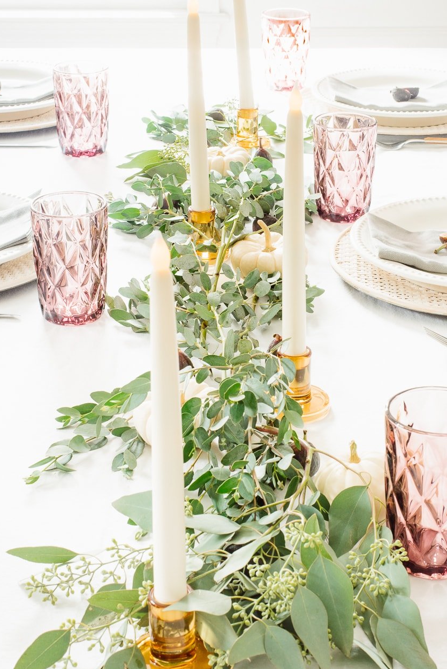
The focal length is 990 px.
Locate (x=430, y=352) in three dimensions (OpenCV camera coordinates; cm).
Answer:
(21, 2, 99)

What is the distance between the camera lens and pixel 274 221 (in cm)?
124

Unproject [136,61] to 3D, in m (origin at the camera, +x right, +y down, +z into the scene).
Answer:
(-0.19, -0.61, 2.19)

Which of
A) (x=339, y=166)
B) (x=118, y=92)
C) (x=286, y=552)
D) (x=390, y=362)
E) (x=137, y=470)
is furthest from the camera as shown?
(x=118, y=92)

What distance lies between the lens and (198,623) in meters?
0.56

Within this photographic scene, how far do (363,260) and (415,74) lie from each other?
95 centimetres

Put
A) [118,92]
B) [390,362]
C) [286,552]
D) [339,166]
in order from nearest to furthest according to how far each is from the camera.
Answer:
[286,552], [390,362], [339,166], [118,92]

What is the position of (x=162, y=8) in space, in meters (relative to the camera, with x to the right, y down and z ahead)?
(-0.21, -1.11, 3.35)

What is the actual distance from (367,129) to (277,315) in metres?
0.38

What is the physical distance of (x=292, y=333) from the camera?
814 mm

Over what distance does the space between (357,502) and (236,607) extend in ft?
0.36

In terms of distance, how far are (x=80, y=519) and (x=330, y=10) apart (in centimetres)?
284

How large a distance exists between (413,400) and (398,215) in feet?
2.11

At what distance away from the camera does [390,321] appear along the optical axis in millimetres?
1058

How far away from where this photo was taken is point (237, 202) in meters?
1.24

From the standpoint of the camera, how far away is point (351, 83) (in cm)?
197

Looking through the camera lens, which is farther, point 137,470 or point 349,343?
point 349,343

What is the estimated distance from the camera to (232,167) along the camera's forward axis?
1.34m

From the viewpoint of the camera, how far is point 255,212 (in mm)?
1205

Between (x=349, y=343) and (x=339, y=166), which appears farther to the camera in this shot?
(x=339, y=166)

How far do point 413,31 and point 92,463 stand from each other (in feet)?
9.33

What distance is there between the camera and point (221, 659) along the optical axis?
0.54m
